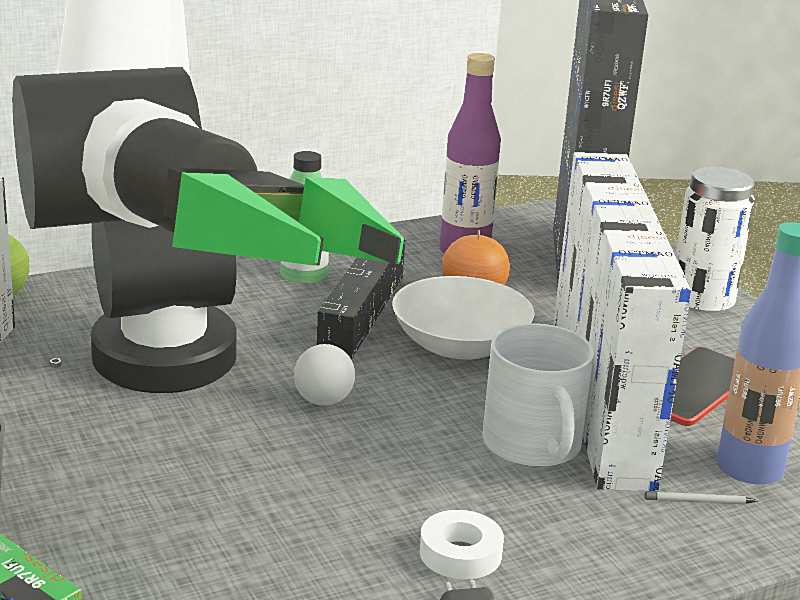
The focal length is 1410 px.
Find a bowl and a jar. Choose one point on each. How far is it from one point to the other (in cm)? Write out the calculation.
Bowl: pixel (459, 314), depth ≈ 147.5 cm
Jar: pixel (714, 236), depth ≈ 148.7 cm
Offset across the image ≈ 28.1 cm
Depth offset = 148.7 - 147.5 = 1.2 cm
Distance = √(offset across the image² + depth offset²) = √(28.1² + 1.2²) = 28.1 cm
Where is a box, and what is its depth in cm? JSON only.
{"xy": [357, 303], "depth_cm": 140.2}
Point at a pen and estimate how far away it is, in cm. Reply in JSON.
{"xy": [698, 498], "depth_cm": 120.3}
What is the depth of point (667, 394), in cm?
117.4
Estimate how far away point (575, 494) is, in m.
1.207
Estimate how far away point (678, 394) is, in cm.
135.4
